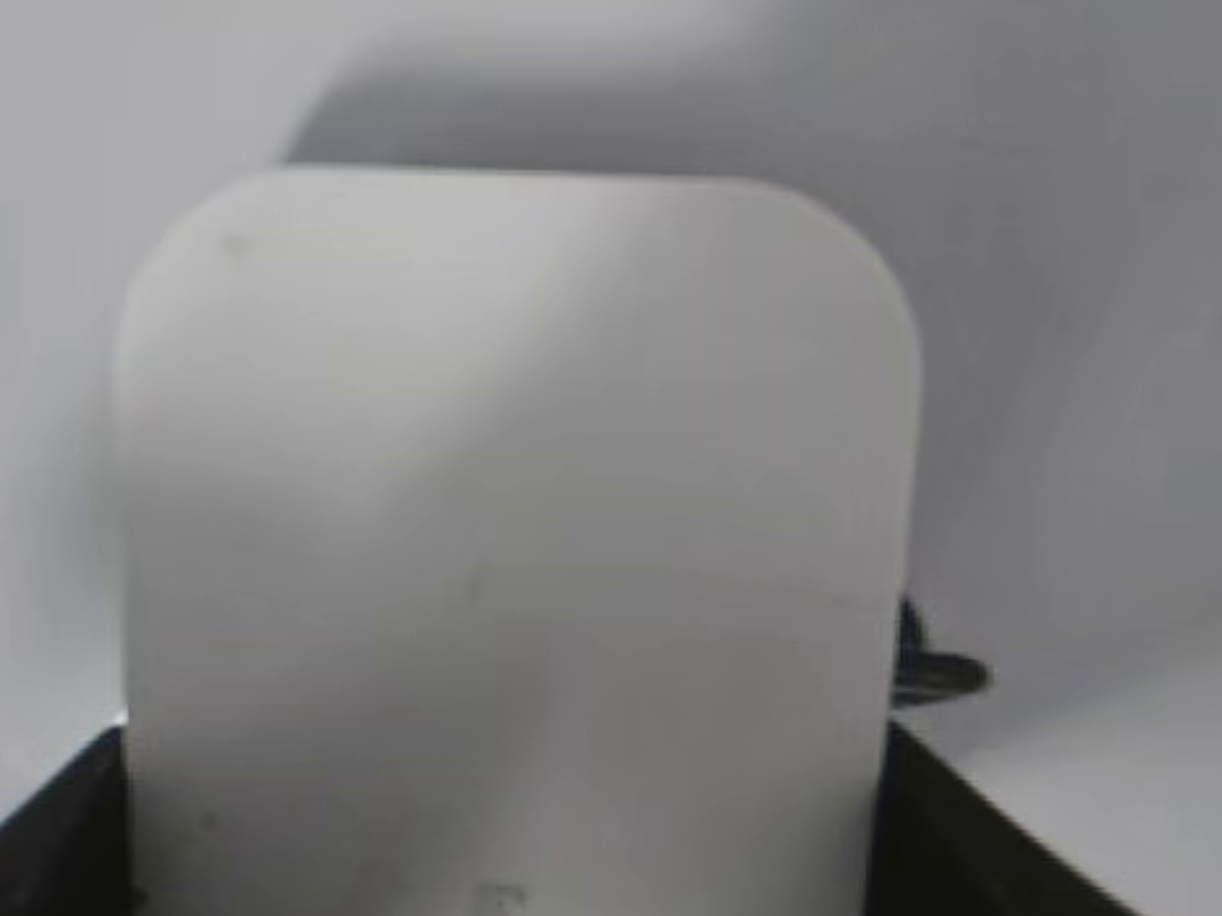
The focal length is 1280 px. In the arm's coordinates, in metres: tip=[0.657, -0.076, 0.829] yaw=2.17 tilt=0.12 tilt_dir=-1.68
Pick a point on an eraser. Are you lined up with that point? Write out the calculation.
Eraser: pixel (503, 605)
Going straight down, the gripper lands at: (490, 800)
Error right in the picture ≈ 0.001 m
Error up in the picture ≈ 0.027 m
Picture right, in the arm's axes = (cos(yaw), sin(yaw)) = (cos(2.17), sin(2.17)) = (-0.564, 0.826)
Picture up, in the arm's axes = (-sin(yaw), cos(yaw)) = (-0.826, -0.564)
Move = error right · picture right + error up · picture up = 0.001 · (-0.564, 0.826) + 0.027 · (-0.826, -0.564) = (-0.023, -0.014) m
Goal = tip + move = (0.657, -0.076) + (-0.023, -0.014) = (0.634, -0.090) m
Length of the move = √((-0.023)² + (-0.014)²) = 0.027 m
Lined up (within 0.02 m)? 0.027 ≥ 0.02, so no
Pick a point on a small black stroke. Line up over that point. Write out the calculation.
Small black stroke: pixel (935, 663)
Going straight down, the gripper lands at: (490, 800)
Error right in the picture ≈ 0.051 m
Error up in the picture ≈ -0.003 m
Picture right, in the arm's axes = (cos(yaw), sin(yaw)) = (cos(2.17), sin(2.17)) = (-0.564, 0.826)
Picture up, in the arm's axes = (-sin(yaw), cos(yaw)) = (-0.826, -0.564)
Move = error right · picture right + error up · picture up = 0.051 · (-0.564, 0.826) + (-0.003) · (-0.826, -0.564) = (-0.026, 0.044) m
Goal = tip + move = (0.657, -0.076) + (-0.026, 0.044) = (0.631, -0.032) m
Length of the move = √((-0.026)² + 0.044²) = 0.051 m
Lined up before moving (within 0.02 m)? 0.051 ≥ 0.02, so no
